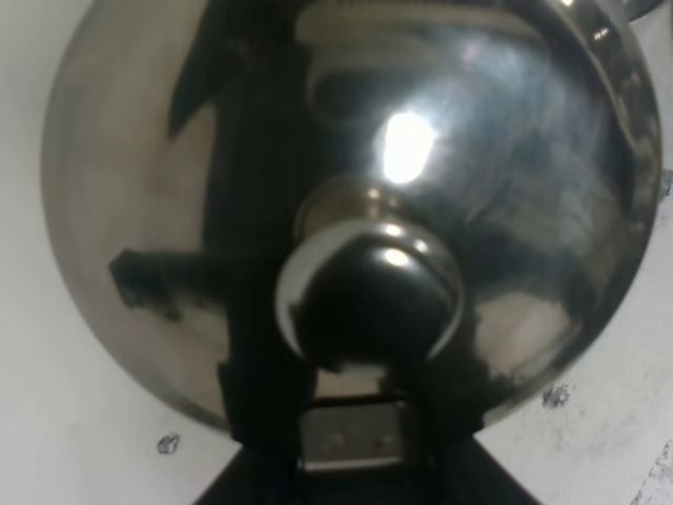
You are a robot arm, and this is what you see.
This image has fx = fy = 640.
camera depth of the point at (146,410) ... 11.3 inches
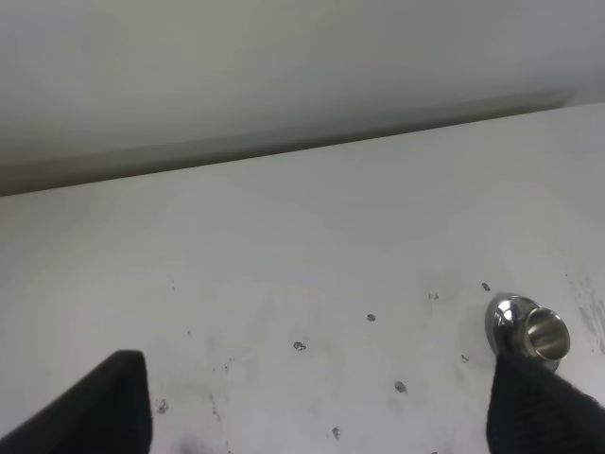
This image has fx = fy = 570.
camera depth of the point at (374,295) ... 23.1 inches
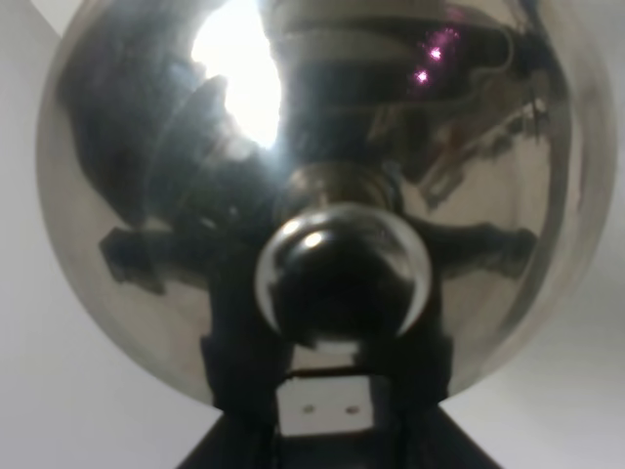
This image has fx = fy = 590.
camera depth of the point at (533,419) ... 9.0 inches
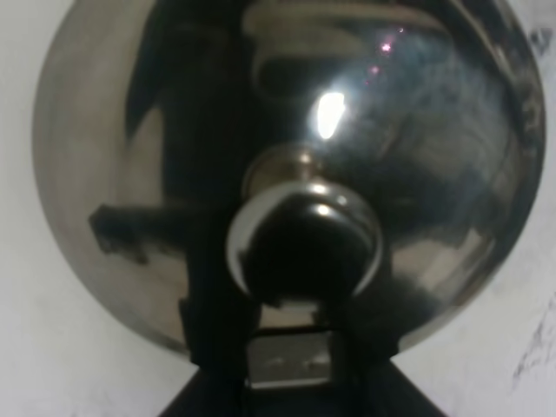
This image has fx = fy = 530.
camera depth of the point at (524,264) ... 8.2 inches
